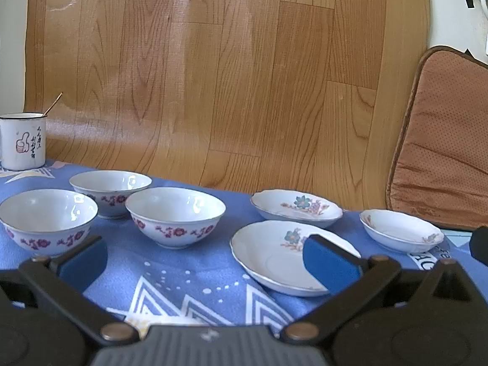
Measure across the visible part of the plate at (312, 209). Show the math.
Real span ≈ 11.8 cm
Edges: (250, 200), (342, 214)
Span in pixels = √((342 - 250)² + (214 - 200)²) = 93 px
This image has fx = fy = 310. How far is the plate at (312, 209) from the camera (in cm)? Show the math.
Depth = focal length · real span / span in pixels = 310 · 11.8 / 93 = 39.3 cm
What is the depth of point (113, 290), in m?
0.208
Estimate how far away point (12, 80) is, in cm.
56.8
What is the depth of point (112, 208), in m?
0.306
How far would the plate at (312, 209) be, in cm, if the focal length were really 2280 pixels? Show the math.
Depth = focal length · real span / span in pixels = 2280 · 11.8 / 93 = 289.3 cm
